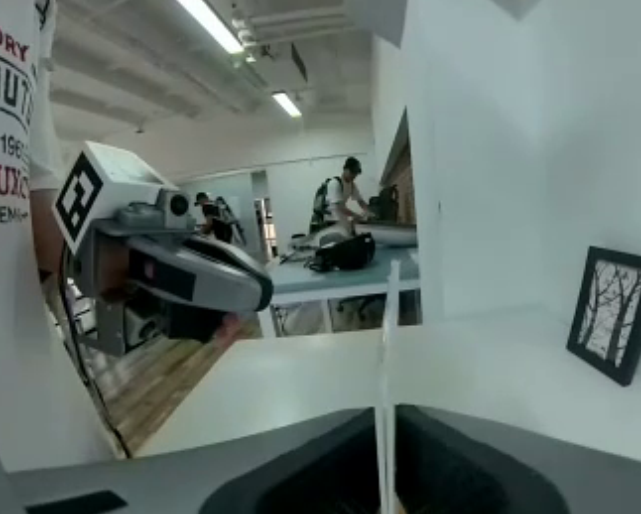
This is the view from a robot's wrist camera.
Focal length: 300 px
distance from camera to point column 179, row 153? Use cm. 493.5 cm
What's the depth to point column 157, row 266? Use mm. 203 mm
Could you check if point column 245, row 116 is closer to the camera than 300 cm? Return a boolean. false
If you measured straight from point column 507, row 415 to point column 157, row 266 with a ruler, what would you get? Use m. 0.349 m
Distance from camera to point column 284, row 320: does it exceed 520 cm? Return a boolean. false
